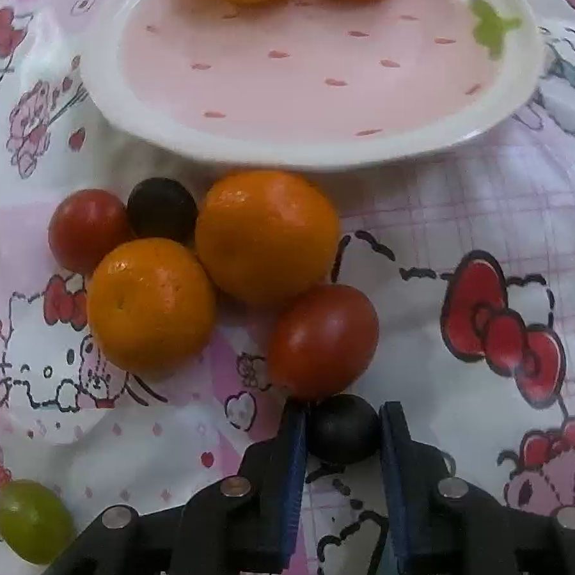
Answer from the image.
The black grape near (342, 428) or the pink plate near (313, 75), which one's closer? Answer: The black grape is the nearer one.
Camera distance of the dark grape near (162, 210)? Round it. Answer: The depth is 12 centimetres.
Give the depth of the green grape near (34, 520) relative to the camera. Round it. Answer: About 9 centimetres from the camera.
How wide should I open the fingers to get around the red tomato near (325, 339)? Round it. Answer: Around 4 centimetres, I'd say.
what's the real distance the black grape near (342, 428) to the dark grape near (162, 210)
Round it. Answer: I'd say 9 centimetres.
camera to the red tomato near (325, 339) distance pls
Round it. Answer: Its depth is about 11 centimetres.
